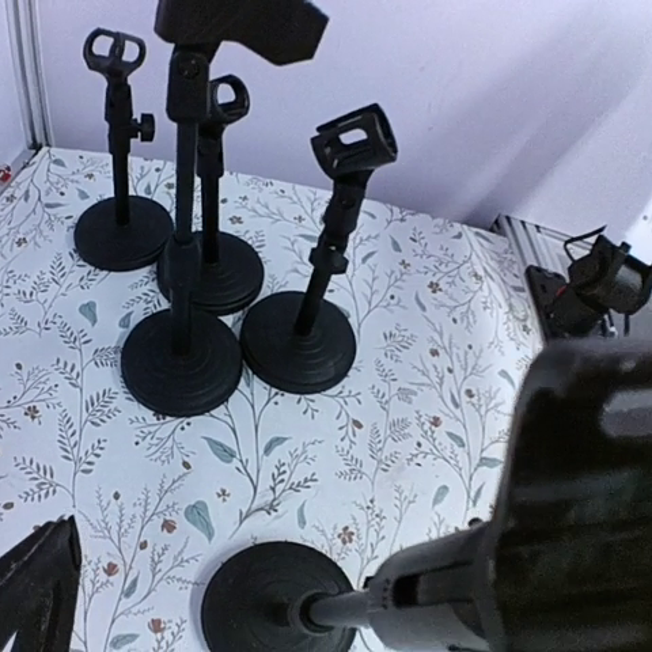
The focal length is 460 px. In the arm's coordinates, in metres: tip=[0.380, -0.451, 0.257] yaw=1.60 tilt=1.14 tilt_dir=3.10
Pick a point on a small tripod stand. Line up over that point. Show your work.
Small tripod stand: pixel (122, 234)
Where the gripper would land: (219, 611)
Error right in the image ≈ -0.129 m
Error up in the image ≈ 0.360 m
Image right, in the arm's axes = (cos(yaw), sin(yaw)) = (cos(1.60), sin(1.60)) = (-0.029, 1.000)
Image up, in the arm's axes = (-sin(yaw), cos(yaw)) = (-1.000, -0.029)
Move = error right × image right + error up × image up = -0.129 × (-0.029, 1.000) + 0.360 × (-1.000, -0.029) = (-0.356, -0.139) m
Goal = tip + move = (0.380, -0.451) + (-0.356, -0.139) = (0.024, -0.590) m
Length of the move = √((-0.356)² + (-0.139)²) = 0.382 m
Already lined up (within 0.02 m)? 0.382 ≥ 0.02, so no
